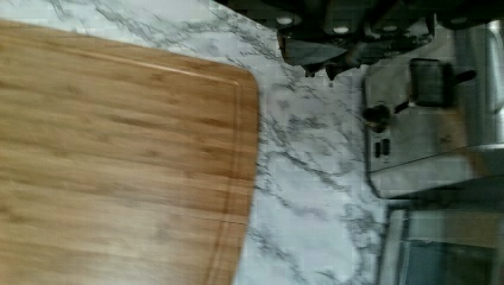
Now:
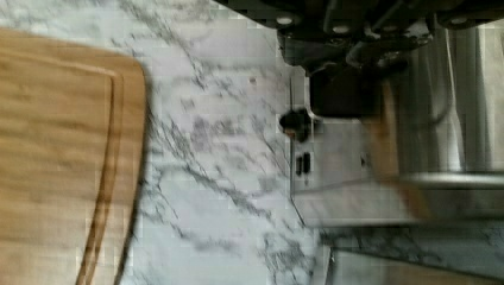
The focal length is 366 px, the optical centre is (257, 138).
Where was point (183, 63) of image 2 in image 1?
[279, 74]
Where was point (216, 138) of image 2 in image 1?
[306, 131]
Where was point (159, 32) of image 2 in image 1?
[261, 50]
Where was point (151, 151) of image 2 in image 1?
[259, 141]
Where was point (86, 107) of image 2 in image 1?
[217, 108]
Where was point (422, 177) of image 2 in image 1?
[486, 148]
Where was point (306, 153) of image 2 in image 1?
[384, 140]
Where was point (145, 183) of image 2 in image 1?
[257, 165]
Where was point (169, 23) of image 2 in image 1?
[267, 42]
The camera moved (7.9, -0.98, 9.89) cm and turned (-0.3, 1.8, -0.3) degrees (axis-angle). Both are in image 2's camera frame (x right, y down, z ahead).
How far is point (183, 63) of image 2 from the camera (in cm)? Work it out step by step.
In image 1: (279, 74)
Lens distortion: small
With the camera's turn undone = (279, 74) rotated by (0.3, -1.8, 0.3) degrees = (268, 72)
Parallax in x = 268 - 183 = 85 px
Pixels from centre = 268 - 257 = 11 px
Depth = (focal length * move right - pixels from centre * move ahead) / parallax = (366 * 7.9 - 11 * 9.89) / 85 = (2891.4 - 108.79) / 85 = 2782.61 / 85 = 32.7 cm
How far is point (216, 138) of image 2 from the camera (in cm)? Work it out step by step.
In image 1: (306, 131)
Lens distortion: small
With the camera's turn undone = (306, 131) rotated by (0.3, -1.8, 0.3) degrees = (294, 129)
Parallax in x = 294 - 216 = 78 px
Pixels from centre = 294 - 257 = 37 px
Depth = (focal length * move right - pixels from centre * move ahead) / parallax = (366 * 7.9 - 37 * 9.89) / 78 = (2891.4 - 365.93) / 78 = 2525.47 / 78 = 32.4 cm
